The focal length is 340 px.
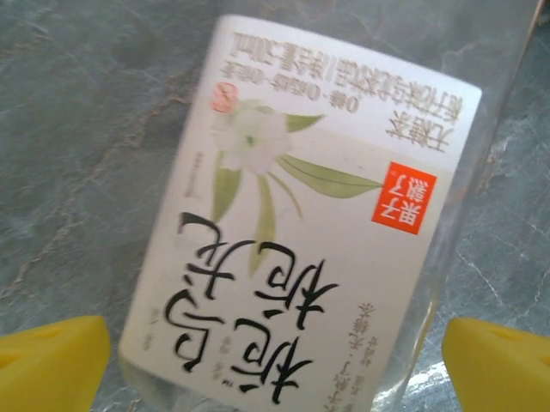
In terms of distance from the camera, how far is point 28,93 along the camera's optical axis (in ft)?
0.365

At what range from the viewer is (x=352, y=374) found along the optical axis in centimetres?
7.3

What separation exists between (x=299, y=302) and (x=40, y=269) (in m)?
0.096

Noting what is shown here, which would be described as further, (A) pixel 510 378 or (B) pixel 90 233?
(B) pixel 90 233

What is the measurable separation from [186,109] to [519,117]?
0.397ft

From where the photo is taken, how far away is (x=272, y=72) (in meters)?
0.069

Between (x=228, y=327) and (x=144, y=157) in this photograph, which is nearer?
(x=228, y=327)

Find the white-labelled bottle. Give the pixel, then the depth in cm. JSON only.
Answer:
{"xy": [318, 215], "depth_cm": 7.0}

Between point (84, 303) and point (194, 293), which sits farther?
point (84, 303)

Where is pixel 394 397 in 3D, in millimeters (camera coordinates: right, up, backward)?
(47, -73, -128)

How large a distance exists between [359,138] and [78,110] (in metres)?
0.096

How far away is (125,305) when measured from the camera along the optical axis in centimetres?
11.8

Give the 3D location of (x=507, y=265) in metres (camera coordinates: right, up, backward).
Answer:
(0.090, -0.022, -0.128)

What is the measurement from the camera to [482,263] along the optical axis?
0.127 metres

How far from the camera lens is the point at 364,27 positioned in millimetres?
117

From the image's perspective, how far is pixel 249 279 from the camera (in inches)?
2.79

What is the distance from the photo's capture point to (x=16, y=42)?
0.360 feet

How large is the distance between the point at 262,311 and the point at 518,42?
0.435 feet
